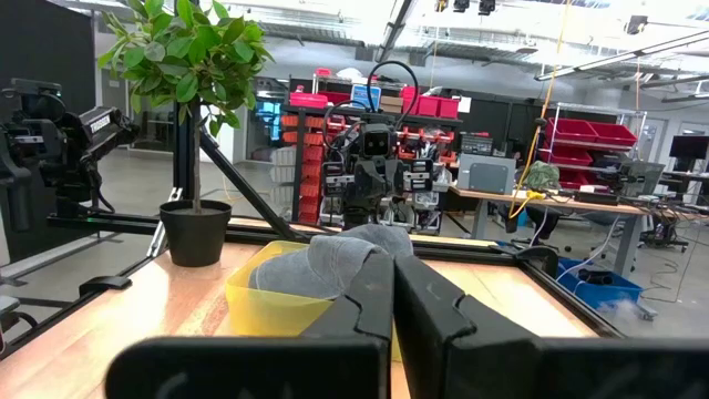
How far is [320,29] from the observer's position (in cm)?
436.4

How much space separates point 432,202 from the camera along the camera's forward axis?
213.7 cm

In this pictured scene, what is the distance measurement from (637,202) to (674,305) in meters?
0.766

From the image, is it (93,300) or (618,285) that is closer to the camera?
(93,300)

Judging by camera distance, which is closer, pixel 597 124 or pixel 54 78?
pixel 54 78

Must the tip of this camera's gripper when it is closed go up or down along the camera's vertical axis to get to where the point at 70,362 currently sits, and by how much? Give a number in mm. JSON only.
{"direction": "down", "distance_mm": 143}

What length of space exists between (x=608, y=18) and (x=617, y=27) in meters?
0.269

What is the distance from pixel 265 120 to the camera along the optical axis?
4260 mm

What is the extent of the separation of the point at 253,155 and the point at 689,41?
509.6cm

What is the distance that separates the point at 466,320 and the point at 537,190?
258.6cm

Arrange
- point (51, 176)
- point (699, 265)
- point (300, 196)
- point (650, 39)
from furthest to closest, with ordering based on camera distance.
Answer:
1. point (650, 39)
2. point (699, 265)
3. point (300, 196)
4. point (51, 176)

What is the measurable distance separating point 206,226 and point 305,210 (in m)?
1.932

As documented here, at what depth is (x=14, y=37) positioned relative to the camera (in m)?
2.035

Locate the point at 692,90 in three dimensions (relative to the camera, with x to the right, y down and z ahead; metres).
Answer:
(4.267, -1.408, 4.466)

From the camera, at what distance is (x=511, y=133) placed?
11.859 feet

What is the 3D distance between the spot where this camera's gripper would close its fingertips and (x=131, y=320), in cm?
44.9

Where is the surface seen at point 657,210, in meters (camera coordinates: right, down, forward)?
(1.873, 0.054, 2.188)

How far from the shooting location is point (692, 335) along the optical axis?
2022 millimetres

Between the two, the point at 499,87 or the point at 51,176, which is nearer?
the point at 51,176

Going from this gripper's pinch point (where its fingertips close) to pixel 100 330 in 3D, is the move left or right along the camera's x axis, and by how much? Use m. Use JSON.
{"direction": "left", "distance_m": 0.306}

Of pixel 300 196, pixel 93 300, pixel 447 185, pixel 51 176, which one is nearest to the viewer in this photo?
pixel 93 300

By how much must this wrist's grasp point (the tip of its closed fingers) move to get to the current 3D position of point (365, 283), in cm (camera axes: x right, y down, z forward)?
(-0.9, 0.0, -2.9)

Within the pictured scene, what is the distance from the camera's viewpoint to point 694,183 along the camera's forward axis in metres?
3.497

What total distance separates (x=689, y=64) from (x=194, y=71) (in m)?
5.939

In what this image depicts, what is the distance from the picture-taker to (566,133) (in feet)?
11.565

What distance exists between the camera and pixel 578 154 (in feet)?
11.754

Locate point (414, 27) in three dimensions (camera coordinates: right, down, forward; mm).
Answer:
(700, -2084, 4238)
